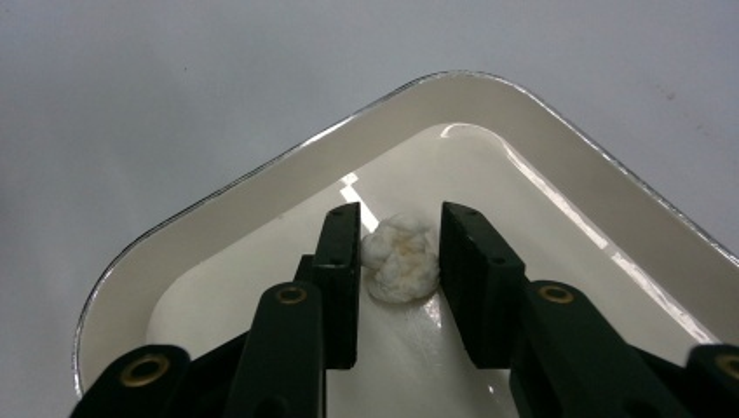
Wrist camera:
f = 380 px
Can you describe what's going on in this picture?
A black two-fingered gripper is positioned around a small fluffy white ball. The ball is in a shallow off-white tray with a shiny rim, which sits on a plain light grey surface.
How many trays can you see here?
Just one.
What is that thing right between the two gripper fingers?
It looks like a small, fluffy white ball, like a cotton ball.
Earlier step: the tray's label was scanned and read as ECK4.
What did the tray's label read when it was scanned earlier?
It read ECK4.
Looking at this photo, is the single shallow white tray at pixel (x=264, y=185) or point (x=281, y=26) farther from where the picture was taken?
Point (x=281, y=26)
